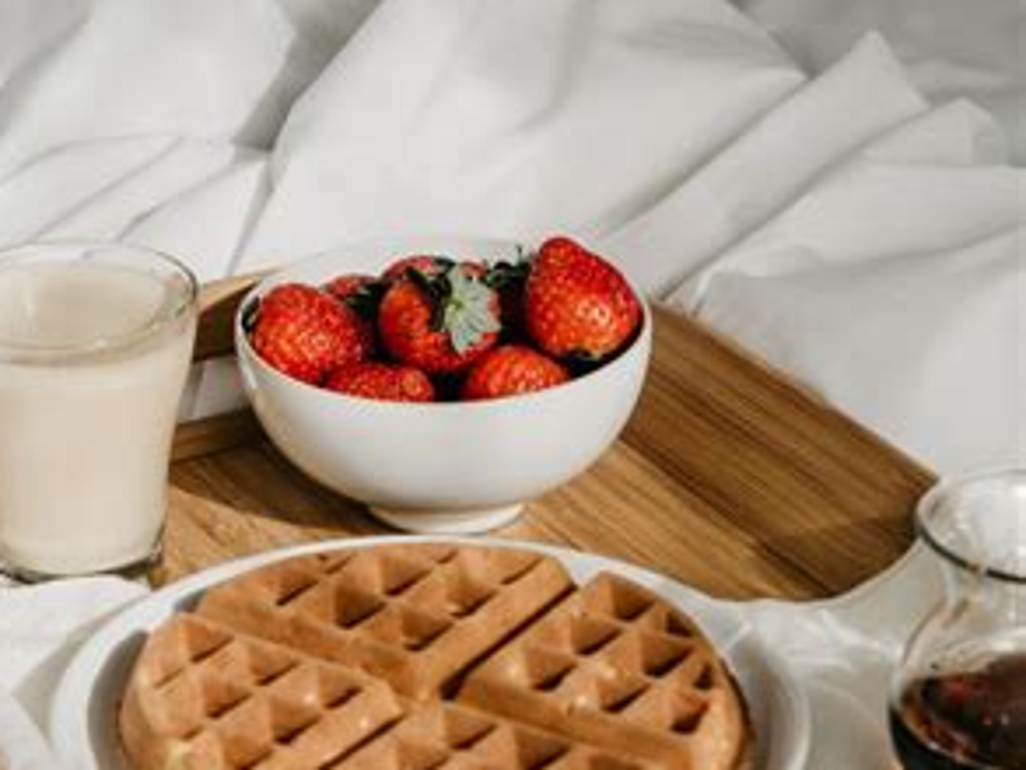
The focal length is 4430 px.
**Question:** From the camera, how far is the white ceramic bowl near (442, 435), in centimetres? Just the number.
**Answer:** 133.8

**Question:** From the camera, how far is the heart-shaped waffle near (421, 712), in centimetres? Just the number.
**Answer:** 122.1

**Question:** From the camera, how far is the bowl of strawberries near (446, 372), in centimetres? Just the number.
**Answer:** 136.2

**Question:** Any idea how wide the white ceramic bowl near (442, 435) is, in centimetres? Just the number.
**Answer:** 11.4

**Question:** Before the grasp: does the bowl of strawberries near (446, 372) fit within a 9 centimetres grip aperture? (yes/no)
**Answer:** no

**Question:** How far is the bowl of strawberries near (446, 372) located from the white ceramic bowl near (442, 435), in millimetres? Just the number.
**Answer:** 30

